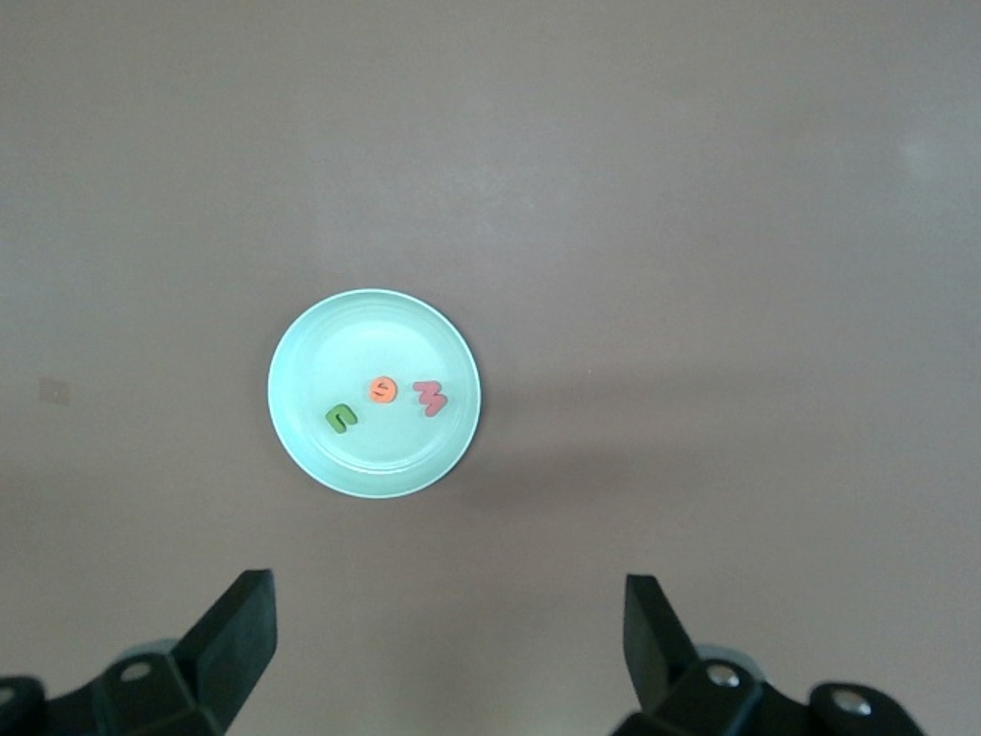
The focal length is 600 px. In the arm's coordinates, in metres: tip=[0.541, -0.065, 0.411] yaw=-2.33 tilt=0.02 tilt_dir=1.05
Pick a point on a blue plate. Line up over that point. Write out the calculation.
Blue plate: pixel (373, 371)
Spot straight below the gripper: (488, 380)
Gap right in the image ≈ -0.111 m
Gap up in the image ≈ 0.009 m
Image right, in the arm's axes = (cos(yaw), sin(yaw)) = (cos(-2.33), sin(-2.33)) = (-0.688, -0.725)
Image up, in the arm's axes = (-sin(yaw), cos(yaw)) = (0.725, -0.688)
Move = gap right * image right + gap up * image up = -0.111 * (-0.688, -0.725) + 0.009 * (0.725, -0.688) = (0.083, 0.074) m
Goal = tip + move = (0.541, -0.065) + (0.083, 0.074) = (0.624, 0.009) m
Distance to move = sqrt(0.083^2 + 0.074^2) = 0.111 m
Lined up already (within 0.02 m)? 0.111 >= 0.02, so no
